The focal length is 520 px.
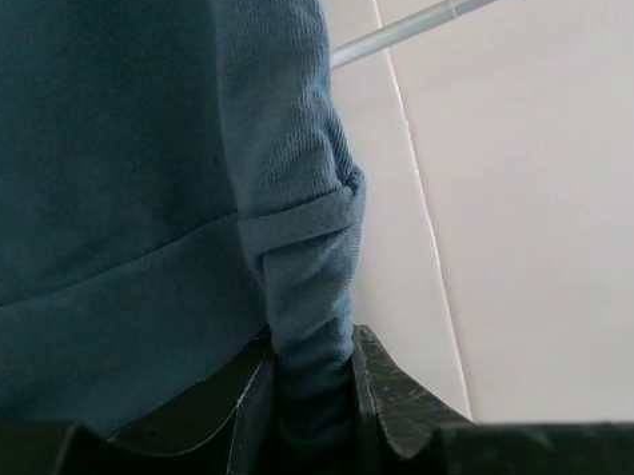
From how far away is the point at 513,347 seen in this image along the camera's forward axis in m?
0.752

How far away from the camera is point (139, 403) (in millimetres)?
164

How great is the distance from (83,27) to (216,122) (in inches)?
2.07

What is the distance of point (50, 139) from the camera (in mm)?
170

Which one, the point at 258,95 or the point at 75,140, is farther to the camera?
the point at 75,140

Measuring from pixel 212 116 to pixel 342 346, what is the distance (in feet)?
0.282

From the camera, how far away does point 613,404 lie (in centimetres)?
70.3

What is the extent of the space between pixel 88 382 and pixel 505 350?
2.289ft

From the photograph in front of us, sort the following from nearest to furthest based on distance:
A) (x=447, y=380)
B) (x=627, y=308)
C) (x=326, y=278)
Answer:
(x=326, y=278), (x=627, y=308), (x=447, y=380)

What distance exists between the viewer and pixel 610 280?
700mm

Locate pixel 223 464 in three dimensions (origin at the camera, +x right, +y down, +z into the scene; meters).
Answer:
(-0.013, 0.033, 0.073)

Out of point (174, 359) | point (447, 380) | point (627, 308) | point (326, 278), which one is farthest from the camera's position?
point (447, 380)

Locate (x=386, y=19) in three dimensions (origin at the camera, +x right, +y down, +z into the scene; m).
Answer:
(0.105, -0.328, 0.805)

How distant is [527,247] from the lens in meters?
0.740

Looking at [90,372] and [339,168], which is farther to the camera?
[90,372]

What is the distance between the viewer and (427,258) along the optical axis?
79.3 cm

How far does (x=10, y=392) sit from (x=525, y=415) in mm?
741

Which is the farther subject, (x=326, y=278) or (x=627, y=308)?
(x=627, y=308)

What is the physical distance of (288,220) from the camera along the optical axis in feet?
0.375

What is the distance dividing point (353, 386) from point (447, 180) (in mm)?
704

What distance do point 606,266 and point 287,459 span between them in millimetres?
713

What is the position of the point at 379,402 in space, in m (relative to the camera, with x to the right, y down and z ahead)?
(0.011, 0.028, 0.086)

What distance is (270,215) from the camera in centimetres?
11.6
